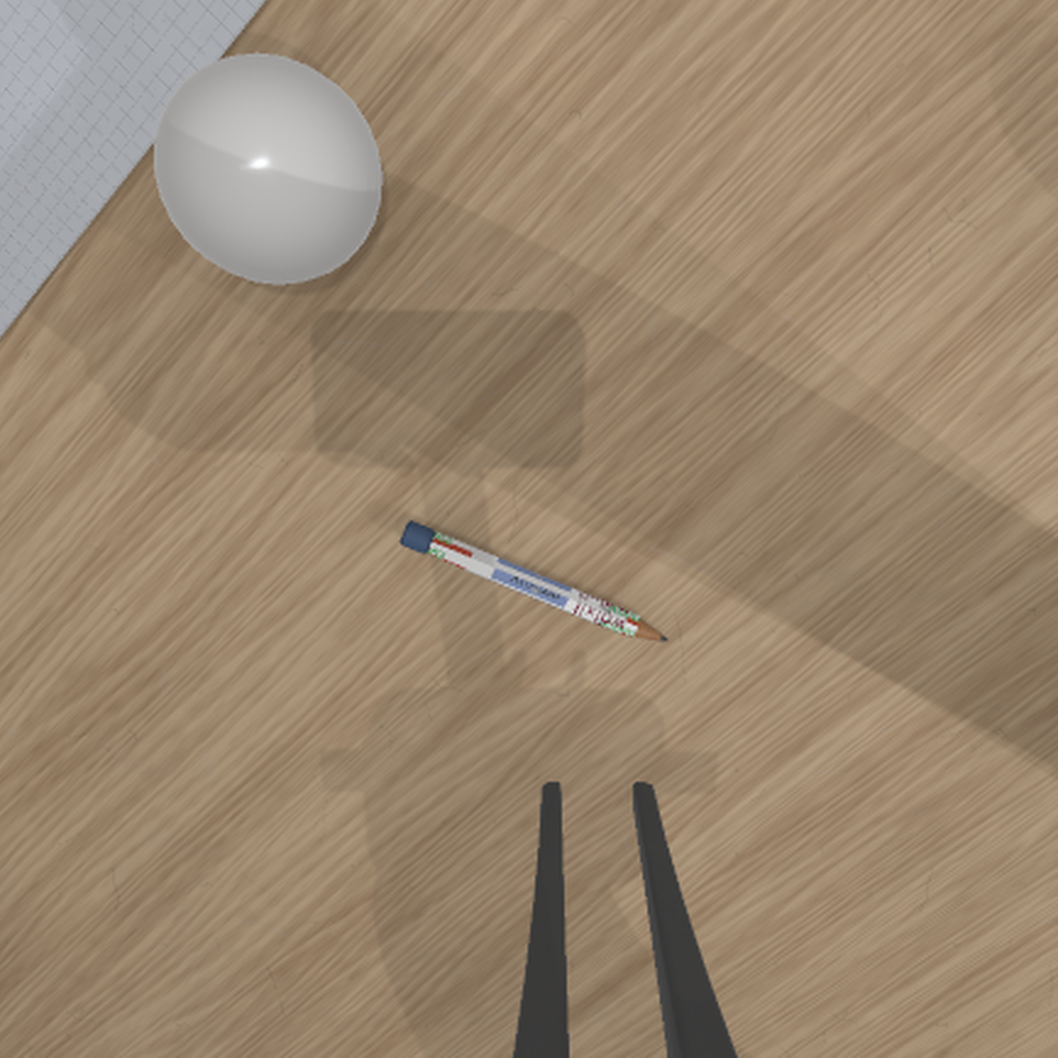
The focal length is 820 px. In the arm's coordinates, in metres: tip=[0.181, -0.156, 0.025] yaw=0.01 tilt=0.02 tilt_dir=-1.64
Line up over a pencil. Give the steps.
Pencil: pixel (526, 582)
Spot straight below the gripper: (576, 555)
Error right in the picture ≈ -0.017 m
Error up in the picture ≈ -0.006 m
Picture right, in the arm's axes = (cos(yaw), sin(yaw)) = (cos(0.01), sin(0.01)) = (1.000, 0.010)
Picture up, in the arm's axes = (-sin(yaw), cos(yaw)) = (-0.010, 1.000)
Move = error right · picture right + error up · picture up = -0.017 · (1.000, 0.010) + (-0.006) · (-0.010, 1.000) = (-0.017, -0.006) m
Target = tip + move = (0.181, -0.156) + (-0.017, -0.006) = (0.164, -0.162) m
Length of the move = √((-0.017)² + (-0.006)²) = 0.018 m
Lined up before moving (within 0.02 m)? 0.018 < 0.02, so yes
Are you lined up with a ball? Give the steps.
Ball: pixel (267, 169)
Spot straight below the gripper: (576, 555)
Error right in the picture ≈ -0.076 m
Error up in the picture ≈ 0.121 m
Picture right, in the arm's axes = (cos(yaw), sin(yaw)) = (cos(0.01), sin(0.01)) = (1.000, 0.010)
Picture up, in the arm's axes = (-sin(yaw), cos(yaw)) = (-0.010, 1.000)
Move = error right · picture right + error up · picture up = -0.076 · (1.000, 0.010) + 0.121 · (-0.010, 1.000) = (-0.077, 0.120) m
Target = tip + move = (0.181, -0.156) + (-0.077, 0.120) = (0.104, -0.036) m
Length of the move = √((-0.077)² + 0.120²) = 0.143 m
Lined up (within 0.02 m)? 0.143 ≥ 0.02, so no
